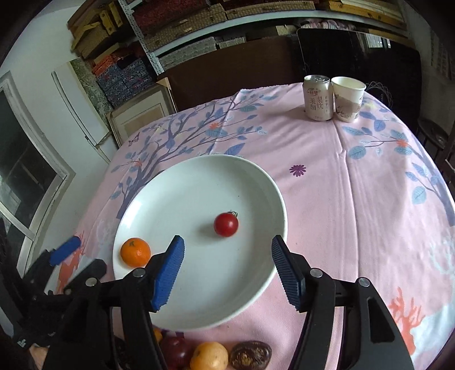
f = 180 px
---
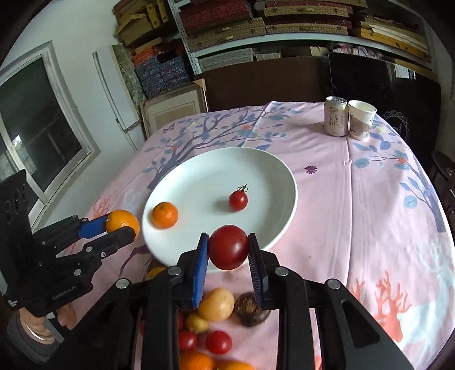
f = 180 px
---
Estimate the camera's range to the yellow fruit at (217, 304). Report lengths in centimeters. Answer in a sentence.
The yellow fruit at (217, 304) lies at roughly 15.5 cm from the camera.

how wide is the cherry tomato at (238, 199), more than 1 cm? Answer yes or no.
Yes

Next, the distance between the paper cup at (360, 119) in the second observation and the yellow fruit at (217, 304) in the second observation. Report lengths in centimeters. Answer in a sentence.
Between the paper cup at (360, 119) in the second observation and the yellow fruit at (217, 304) in the second observation, the distance is 43.9 cm.

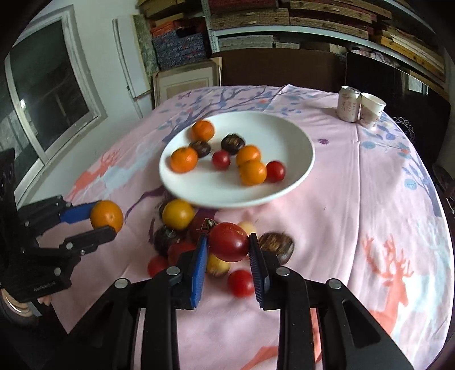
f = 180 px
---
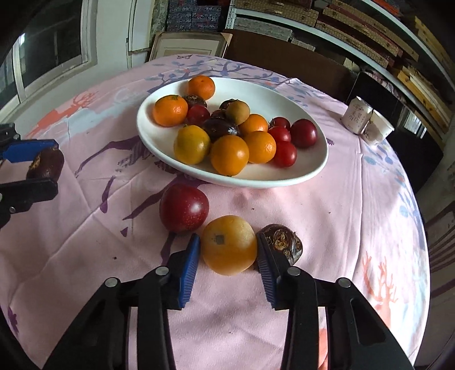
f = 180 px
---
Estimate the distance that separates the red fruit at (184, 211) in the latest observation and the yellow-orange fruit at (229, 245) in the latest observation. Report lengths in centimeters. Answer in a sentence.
Going straight from the red fruit at (184, 211) in the latest observation to the yellow-orange fruit at (229, 245) in the latest observation covers 3.9 cm.

